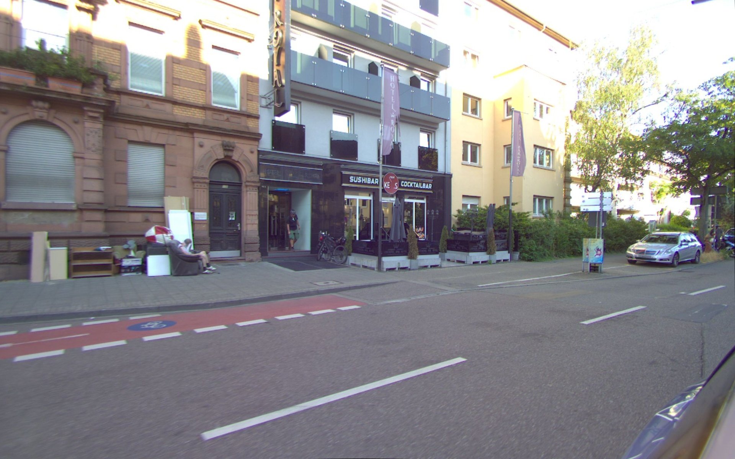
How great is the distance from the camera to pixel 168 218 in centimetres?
1274

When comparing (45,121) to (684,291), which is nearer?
(684,291)

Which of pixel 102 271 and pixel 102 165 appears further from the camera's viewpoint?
pixel 102 165

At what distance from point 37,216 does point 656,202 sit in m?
60.1

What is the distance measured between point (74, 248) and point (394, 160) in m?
13.4

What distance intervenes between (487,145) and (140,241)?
763 inches

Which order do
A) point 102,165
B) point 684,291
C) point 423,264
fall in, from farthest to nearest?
point 423,264 > point 102,165 > point 684,291

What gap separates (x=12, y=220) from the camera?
9978 millimetres

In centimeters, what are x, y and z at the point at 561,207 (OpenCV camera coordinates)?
(1301, -114, 2488)

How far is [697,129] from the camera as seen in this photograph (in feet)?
59.2

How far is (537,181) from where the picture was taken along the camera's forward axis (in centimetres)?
2311

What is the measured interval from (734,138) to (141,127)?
1141 inches

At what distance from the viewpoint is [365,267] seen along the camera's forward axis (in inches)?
540

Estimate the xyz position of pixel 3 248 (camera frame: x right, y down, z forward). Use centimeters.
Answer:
(-920, 56, 974)

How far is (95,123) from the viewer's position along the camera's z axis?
10970mm

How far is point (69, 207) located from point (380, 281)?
29.4ft

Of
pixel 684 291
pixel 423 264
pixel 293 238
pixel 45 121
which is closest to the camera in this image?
pixel 684 291

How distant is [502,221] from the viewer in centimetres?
1914

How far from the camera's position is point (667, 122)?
812 inches

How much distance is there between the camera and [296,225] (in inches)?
635

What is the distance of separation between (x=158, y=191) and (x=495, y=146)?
19130mm

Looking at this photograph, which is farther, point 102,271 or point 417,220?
point 417,220

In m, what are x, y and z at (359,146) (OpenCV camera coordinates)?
(-0.15, -3.57, 17.83)
